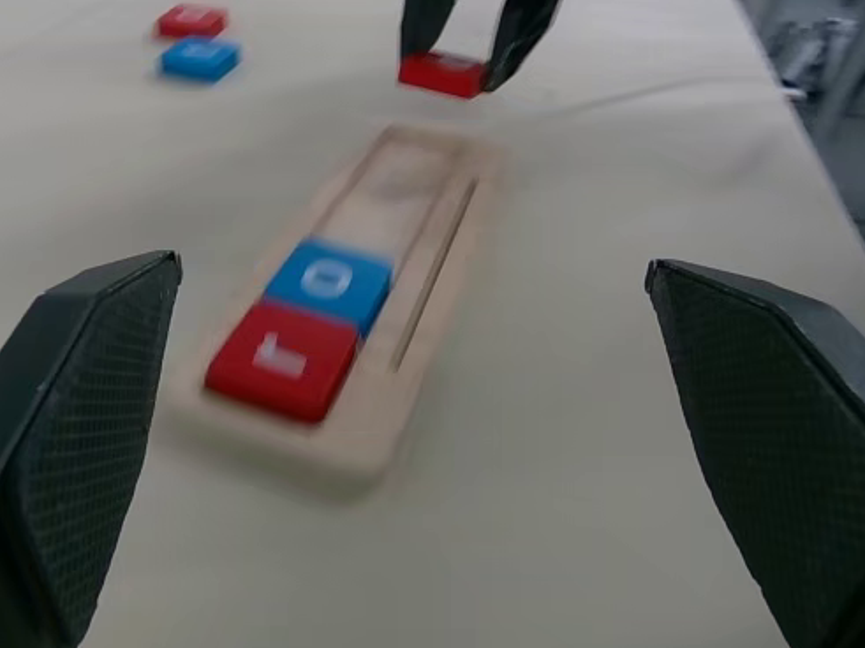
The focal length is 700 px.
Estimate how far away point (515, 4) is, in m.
0.29
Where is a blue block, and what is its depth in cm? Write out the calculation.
Position in the image: (333, 280)
Endpoints: (286, 262), (382, 302)
Size in the image = √((382 − 286)² + (302 − 262)²) = 104 px
Real size ≈ 3.1 cm
Depth = focal length × real size / size in the image = 700 × 3.1 / 104 = 20.9 cm
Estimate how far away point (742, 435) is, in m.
0.08
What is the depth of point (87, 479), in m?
0.07
